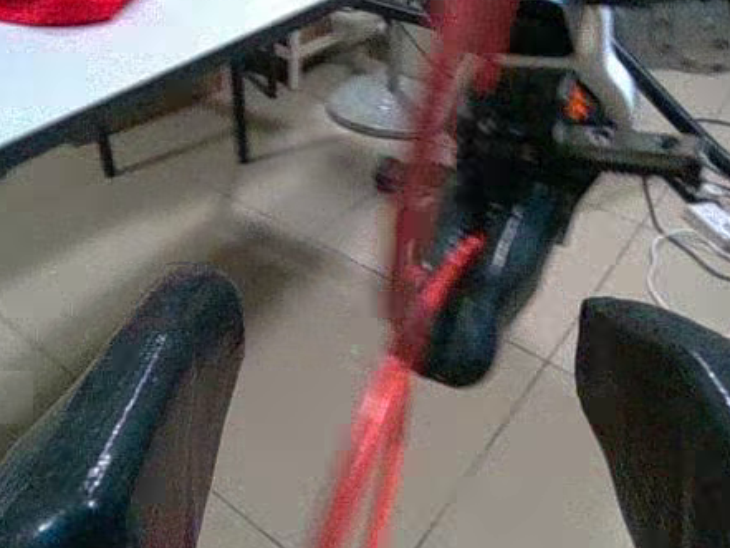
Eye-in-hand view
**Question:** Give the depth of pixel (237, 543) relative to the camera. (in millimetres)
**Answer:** I'd estimate 894 millimetres.

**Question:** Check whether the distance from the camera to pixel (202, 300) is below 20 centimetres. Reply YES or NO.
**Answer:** YES

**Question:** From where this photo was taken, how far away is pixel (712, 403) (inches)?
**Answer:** The camera is 2.7 inches from pixel (712, 403).

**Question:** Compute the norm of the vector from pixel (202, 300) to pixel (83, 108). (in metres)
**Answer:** Roughly 0.335 metres.

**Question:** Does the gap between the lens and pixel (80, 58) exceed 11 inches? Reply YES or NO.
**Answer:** YES

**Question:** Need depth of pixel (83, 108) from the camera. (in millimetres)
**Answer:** It's 374 millimetres away.

